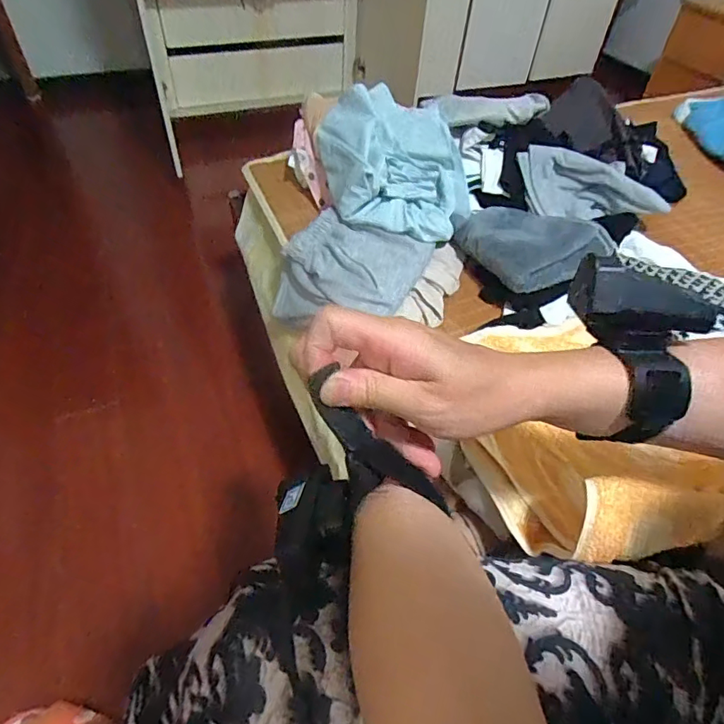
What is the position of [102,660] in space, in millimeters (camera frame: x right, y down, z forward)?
(-472, 543, 915)

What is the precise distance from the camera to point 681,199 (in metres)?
0.972

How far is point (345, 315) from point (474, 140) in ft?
2.271

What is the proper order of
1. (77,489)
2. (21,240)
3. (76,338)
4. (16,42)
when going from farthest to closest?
1. (21,240)
2. (16,42)
3. (76,338)
4. (77,489)

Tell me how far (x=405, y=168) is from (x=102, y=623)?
0.977 metres

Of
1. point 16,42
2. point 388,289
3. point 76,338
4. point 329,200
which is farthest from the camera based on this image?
point 16,42

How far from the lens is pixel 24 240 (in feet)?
7.741

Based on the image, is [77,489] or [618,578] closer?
[618,578]

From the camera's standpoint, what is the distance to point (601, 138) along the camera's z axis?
91.3 centimetres

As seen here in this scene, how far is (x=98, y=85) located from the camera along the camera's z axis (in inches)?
81.44

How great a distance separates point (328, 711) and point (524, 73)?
248.6cm

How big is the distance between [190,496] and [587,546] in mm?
883

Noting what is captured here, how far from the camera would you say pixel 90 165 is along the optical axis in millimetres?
2282

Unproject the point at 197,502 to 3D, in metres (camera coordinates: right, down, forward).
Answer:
(-0.344, 0.294, 1.050)

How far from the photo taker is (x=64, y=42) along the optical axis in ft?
6.271

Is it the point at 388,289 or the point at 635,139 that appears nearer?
the point at 388,289

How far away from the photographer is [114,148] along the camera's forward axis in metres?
2.267

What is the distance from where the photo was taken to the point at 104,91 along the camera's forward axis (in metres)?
2.084

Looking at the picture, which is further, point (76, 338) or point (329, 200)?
point (76, 338)

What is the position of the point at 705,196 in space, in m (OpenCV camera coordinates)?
(0.692, -0.333, 1.013)

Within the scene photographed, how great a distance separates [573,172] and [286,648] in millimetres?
845

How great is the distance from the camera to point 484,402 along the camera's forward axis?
0.263 m

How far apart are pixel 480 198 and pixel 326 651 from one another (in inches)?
29.31
